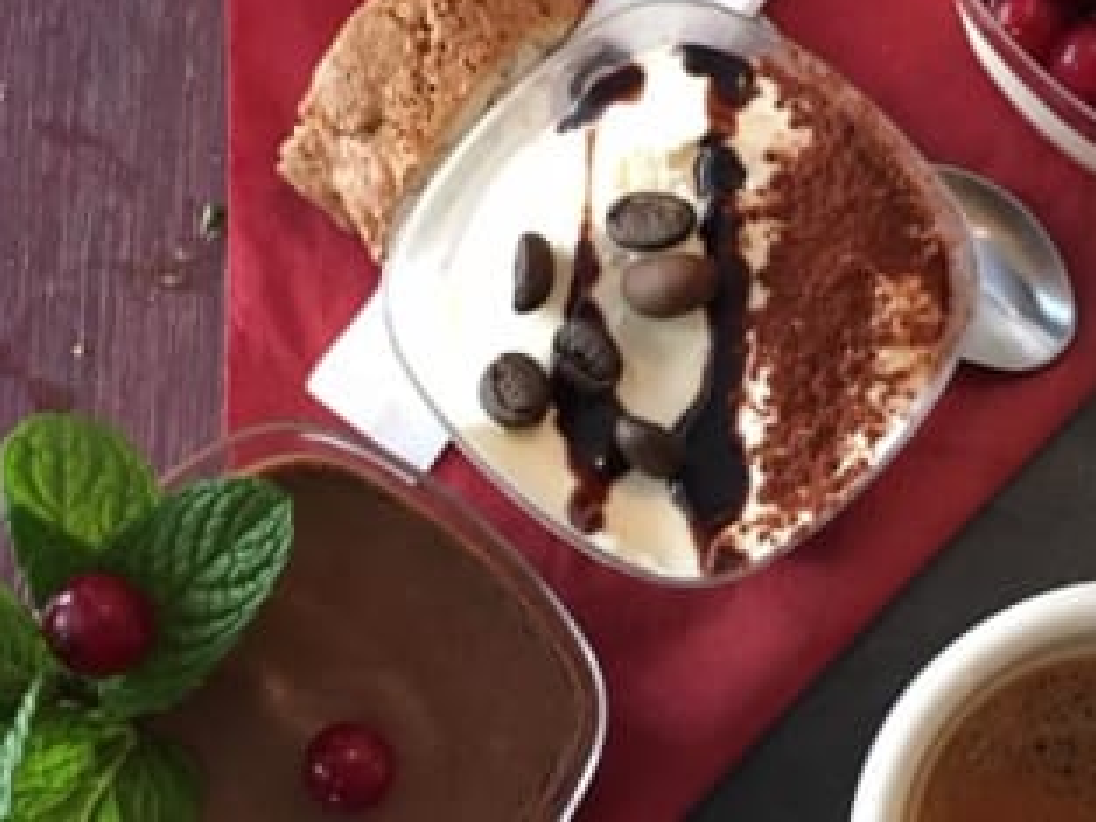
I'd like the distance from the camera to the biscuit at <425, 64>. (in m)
Roughly 0.468 meters.
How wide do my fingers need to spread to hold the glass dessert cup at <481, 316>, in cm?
Maybe 7.6 centimeters.
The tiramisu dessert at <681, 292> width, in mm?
It's about 81 millimeters across.
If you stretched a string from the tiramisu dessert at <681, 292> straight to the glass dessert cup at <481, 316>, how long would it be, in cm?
~3.1 centimeters
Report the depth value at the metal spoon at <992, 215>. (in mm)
Estimated at 471 millimeters.
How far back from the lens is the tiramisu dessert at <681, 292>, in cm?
It's roughly 45.2 centimeters from the lens.
